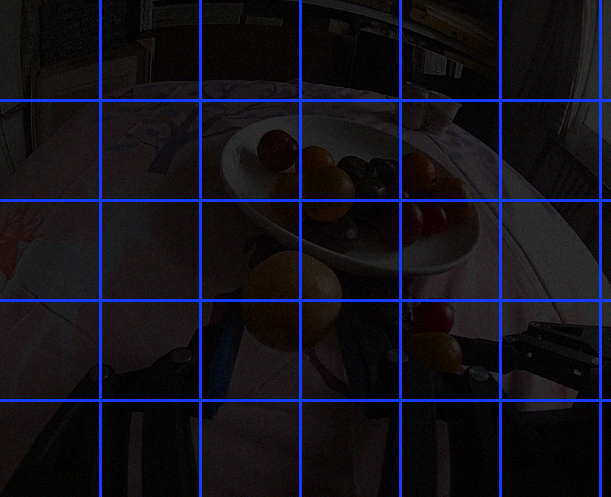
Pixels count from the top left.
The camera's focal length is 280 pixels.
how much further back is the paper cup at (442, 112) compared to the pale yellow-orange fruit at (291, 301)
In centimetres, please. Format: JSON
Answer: {"value_cm": 36.9}
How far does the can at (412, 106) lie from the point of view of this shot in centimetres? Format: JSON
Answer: {"value_cm": 47.0}
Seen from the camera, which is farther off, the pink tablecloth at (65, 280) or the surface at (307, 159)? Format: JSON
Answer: {"value": "surface at (307, 159)"}
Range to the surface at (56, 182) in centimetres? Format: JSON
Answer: {"value_cm": 20.5}
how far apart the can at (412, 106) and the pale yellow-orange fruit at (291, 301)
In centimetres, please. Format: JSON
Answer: {"value_cm": 52.2}
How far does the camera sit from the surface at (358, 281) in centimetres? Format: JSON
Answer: {"value_cm": 19.9}
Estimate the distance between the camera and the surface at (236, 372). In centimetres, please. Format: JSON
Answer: {"value_cm": 13.9}
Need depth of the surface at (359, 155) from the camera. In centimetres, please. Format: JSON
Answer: {"value_cm": 33.1}
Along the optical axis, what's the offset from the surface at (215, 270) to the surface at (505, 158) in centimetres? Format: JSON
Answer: {"value_cm": 112.1}
